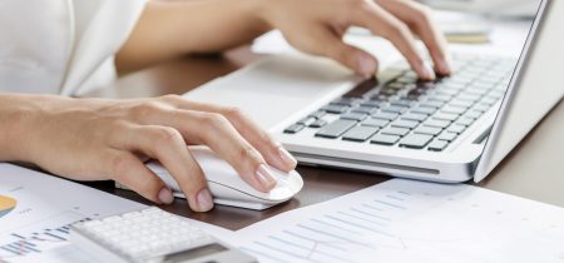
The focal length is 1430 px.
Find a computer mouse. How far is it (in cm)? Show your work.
Location: (233, 183)
Edge pixels: (147, 165), (295, 194)
Span in the image = √((295 − 147)² + (194 − 165)²) = 151 px
Physical span ≈ 11.0 cm
Depth = focal length × physical span ÷ span in the image = 1430 × 11.0 ÷ 151 = 104.2 cm
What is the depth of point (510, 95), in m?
1.03
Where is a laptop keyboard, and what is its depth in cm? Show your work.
Location: (412, 105)
Edge pixels: (287, 133), (508, 83)
Span in the image = √((508 − 287)² + (133 − 83)²) = 227 px
Physical span ≈ 19.4 cm
Depth = focal length × physical span ÷ span in the image = 1430 × 19.4 ÷ 227 = 122.2 cm
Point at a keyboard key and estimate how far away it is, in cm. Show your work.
Location: (336, 128)
Edge pixels: (316, 135), (356, 122)
Span in the image = √((356 − 316)² + (135 − 122)²) = 42 px
Physical span ≈ 3.4 cm
Depth = focal length × physical span ÷ span in the image = 1430 × 3.4 ÷ 42 = 115.8 cm
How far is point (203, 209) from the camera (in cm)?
103.8
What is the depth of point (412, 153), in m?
1.10
